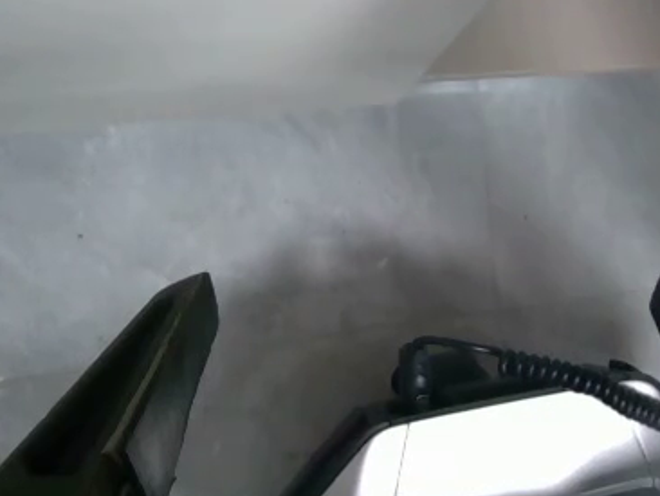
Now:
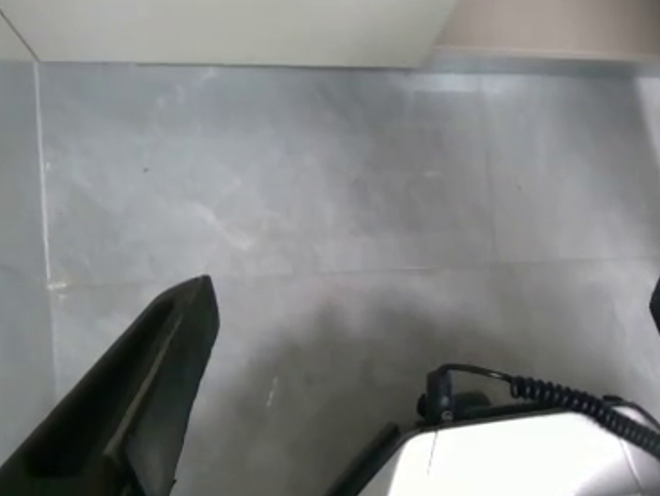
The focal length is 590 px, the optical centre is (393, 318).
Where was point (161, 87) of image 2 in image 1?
[88, 131]
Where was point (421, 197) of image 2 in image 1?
[409, 240]
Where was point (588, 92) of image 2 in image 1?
[610, 93]
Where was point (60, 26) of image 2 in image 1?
out of view
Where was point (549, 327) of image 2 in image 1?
hidden
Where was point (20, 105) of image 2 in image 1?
out of view
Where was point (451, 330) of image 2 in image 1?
hidden
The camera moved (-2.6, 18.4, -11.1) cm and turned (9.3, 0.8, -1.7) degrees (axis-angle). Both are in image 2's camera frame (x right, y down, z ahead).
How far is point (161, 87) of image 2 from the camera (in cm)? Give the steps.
In image 1: (88, 131)
Lens distortion: small
Corrected for the turn = (88, 131) rotated by (-9.3, -0.8, 1.7) degrees = (93, 222)
Shift in y = 222 - 87 = 135 px
Pixels from centre = 222 - 318 = -96 px
Depth = (focal length * move down - pixels from centre * move ahead) / shift = (590 * 18.4 - (-96) * (-11.1)) / 135 = (10856 - 1065.6) / 135 = 9790.4 / 135 = 72.5 cm
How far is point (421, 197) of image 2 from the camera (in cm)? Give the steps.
In image 1: (409, 240)
Lens distortion: small
Corrected for the turn = (409, 240) rotated by (-9.3, -0.8, 1.7) degrees = (402, 337)
Shift in y = 337 - 197 = 140 px
Pixels from centre = 337 - 318 = 19 px
Depth = (focal length * move down - pixels from centre * move ahead) / shift = (590 * 18.4 - 19 * (-11.1)) / 140 = (10856 - (-210.9)) / 140 = 11066.9 / 140 = 79.0 cm
